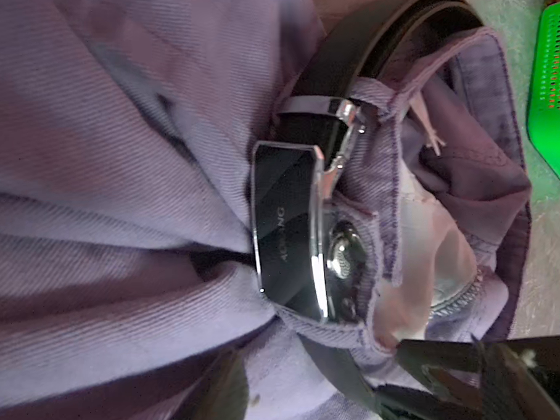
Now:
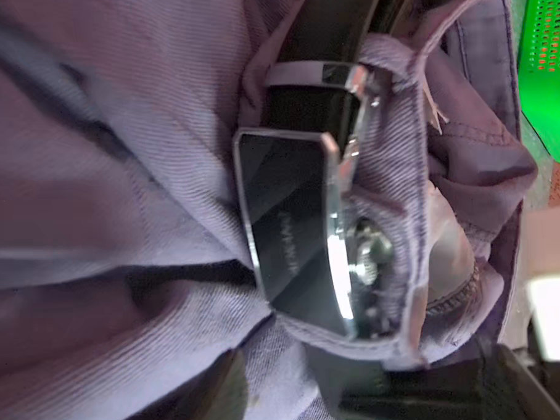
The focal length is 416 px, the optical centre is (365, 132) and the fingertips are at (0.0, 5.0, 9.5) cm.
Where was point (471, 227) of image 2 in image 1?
[473, 238]
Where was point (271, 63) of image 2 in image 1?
[287, 96]
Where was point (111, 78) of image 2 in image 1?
[188, 104]
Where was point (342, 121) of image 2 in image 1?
[330, 140]
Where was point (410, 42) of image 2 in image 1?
[394, 83]
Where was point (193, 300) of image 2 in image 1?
[236, 277]
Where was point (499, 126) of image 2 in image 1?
[496, 150]
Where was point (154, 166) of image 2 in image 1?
[210, 170]
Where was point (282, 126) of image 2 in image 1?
[287, 141]
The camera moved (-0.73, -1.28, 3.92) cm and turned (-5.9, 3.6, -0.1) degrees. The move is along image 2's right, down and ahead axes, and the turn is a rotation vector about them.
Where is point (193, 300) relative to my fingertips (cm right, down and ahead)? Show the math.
Same point in image 1: (236, 277)
Lens distortion: small
Corrected for the turn = (236, 277) rotated by (5.9, -3.6, 0.1) degrees = (211, 233)
Parallax in y = 233 - 300 = -67 px
Pixels from centre = 233 - 132 = 101 px
Depth = (focal length * move down - pixels from centre * move ahead) / parallax = (416 * (-1.28) - 101 * 3.92) / (-67) = (-532.48 - 395.92) / (-67) = -928.4 / (-67) = 13.9 cm
Right of the camera ~ -5.8 cm
Down from the camera ~ 5.3 cm
Offset = (right, down, depth) - fingertips = (-5.8, 5.3, 13.9) - (0.0, 5.0, 9.5) = (-5.8, 0.3, 4.4) cm
Between the fingers? no
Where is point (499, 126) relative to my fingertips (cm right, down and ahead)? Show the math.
Same point in image 1: (496, 150)
Lens distortion: small
Corrected for the turn = (496, 150) rotated by (5.9, -3.6, 0.1) degrees = (468, 107)
Parallax in x = 468 - 499 = -31 px
Pixels from centre = 468 - 365 = 103 px
Depth = (focal length * move right - pixels from centre * move ahead) / parallax = (416 * (-0.73) - 103 * 3.92) / (-31) = (-303.68 - 403.76) / (-31) = -707.44 / (-31) = 22.8 cm
Right of the camera = (x - centre x) * depth / focal length = (499 - 365) * 22.8 / 416 = 7.3 cm
Down from the camera = (y - centre y) * depth / focal length = (126 - 132) * 22.8 / 416 = -0.3 cm
Offset = (right, down, depth) - fingertips = (7.3, -0.3, 22.8) - (0.0, 5.0, 9.5) = (7.3, -5.3, 13.3) cm
Between the fingers? no
